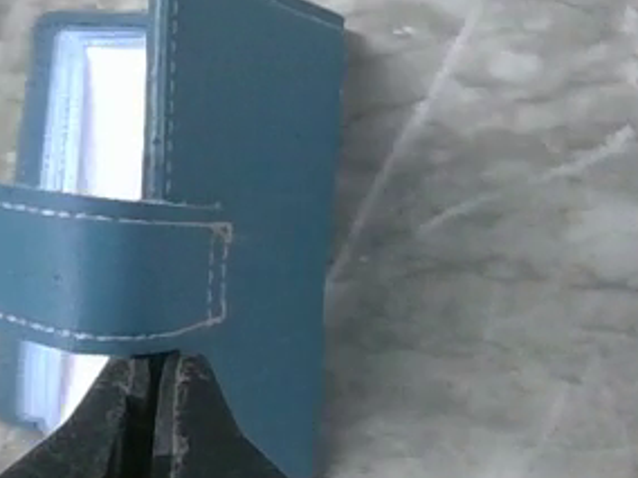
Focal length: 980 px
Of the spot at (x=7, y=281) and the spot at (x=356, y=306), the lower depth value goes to the spot at (x=7, y=281).
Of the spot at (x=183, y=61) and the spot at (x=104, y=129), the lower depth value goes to the spot at (x=183, y=61).
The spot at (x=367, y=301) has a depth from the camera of 21 centimeters.
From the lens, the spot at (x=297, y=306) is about 19 centimeters away.
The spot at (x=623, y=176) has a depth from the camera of 20 centimeters.
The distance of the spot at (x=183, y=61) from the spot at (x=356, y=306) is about 9 centimeters.
